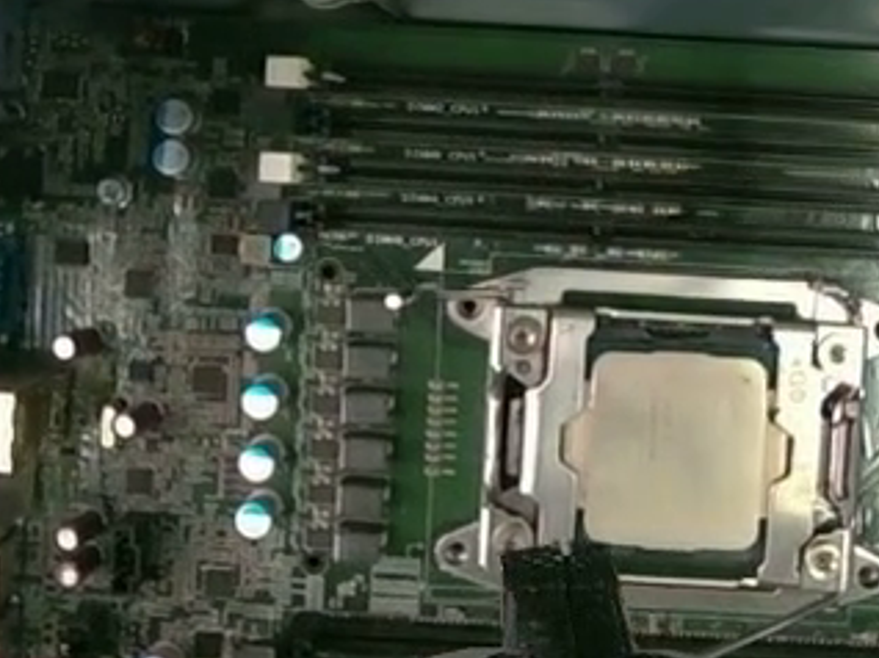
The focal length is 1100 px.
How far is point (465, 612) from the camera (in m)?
0.25
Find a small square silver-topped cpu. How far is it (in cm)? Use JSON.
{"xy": [670, 446], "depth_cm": 23.9}
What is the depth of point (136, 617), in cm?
24.8
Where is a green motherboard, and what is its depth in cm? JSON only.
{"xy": [258, 214], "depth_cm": 23.1}
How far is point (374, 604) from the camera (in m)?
0.25
